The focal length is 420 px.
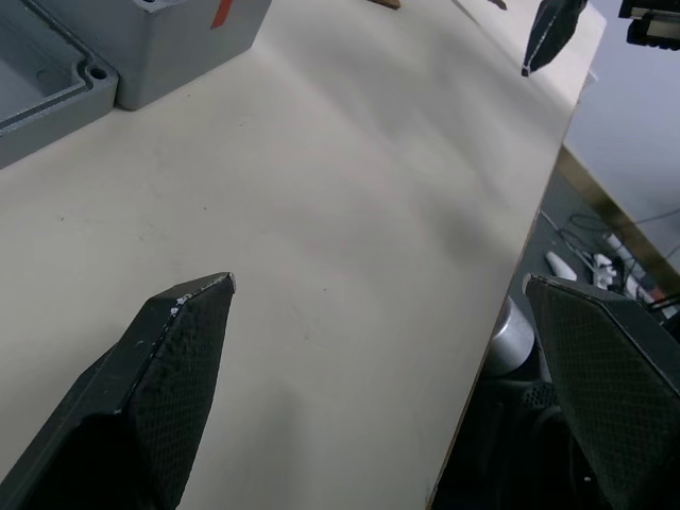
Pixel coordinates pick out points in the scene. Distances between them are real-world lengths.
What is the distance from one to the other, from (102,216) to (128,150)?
2.7 cm

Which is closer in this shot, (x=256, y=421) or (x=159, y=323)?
(x=159, y=323)

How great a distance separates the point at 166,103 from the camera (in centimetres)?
15.3

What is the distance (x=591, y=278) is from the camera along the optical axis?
1432 mm

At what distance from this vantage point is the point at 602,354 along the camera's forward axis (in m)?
0.072

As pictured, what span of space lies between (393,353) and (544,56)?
0.557 ft

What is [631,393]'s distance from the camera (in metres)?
0.064

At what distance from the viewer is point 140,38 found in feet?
0.422

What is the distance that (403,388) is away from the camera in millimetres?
151

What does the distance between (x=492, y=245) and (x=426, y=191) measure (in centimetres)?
4.8

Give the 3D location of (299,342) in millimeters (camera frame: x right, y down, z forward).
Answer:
(-14, 29, 137)

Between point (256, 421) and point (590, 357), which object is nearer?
point (590, 357)

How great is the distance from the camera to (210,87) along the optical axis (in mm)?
168

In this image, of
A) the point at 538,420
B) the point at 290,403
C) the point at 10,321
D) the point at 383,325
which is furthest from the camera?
the point at 538,420

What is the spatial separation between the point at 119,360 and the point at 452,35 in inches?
13.73

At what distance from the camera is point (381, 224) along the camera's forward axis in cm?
18.4

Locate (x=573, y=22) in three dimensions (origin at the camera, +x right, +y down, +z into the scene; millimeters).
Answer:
(118, -118, 209)

